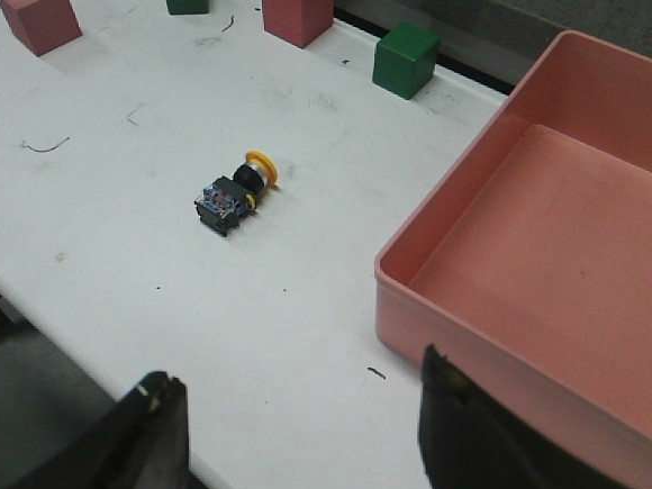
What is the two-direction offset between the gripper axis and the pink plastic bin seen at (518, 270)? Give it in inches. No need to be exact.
It's 7 inches right and 4 inches down.
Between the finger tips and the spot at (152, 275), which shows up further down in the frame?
The finger tips are further down in the frame.
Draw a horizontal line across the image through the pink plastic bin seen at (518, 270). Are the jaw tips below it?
Yes.
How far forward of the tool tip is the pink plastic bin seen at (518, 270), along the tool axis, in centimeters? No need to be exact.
Around 33 centimeters forward.
